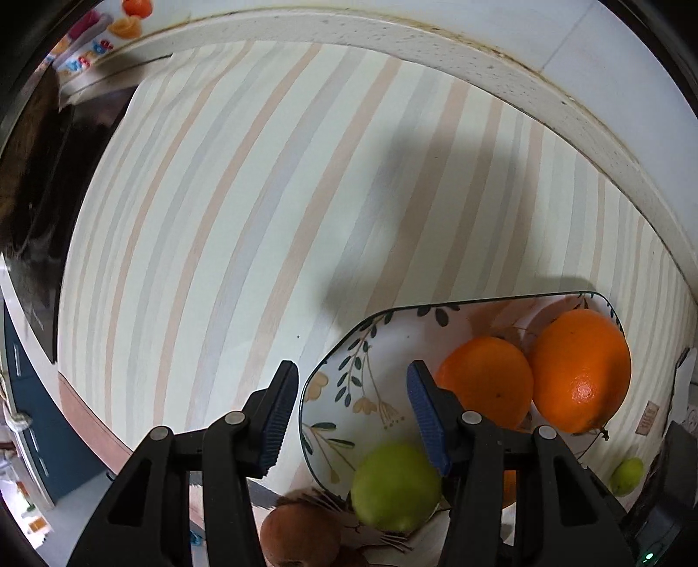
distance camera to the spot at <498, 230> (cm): 17.1
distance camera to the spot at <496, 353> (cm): 12.4
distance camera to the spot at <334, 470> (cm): 15.3
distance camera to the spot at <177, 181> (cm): 18.0
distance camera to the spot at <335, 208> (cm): 17.5
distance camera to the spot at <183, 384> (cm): 18.0
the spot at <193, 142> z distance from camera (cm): 17.9
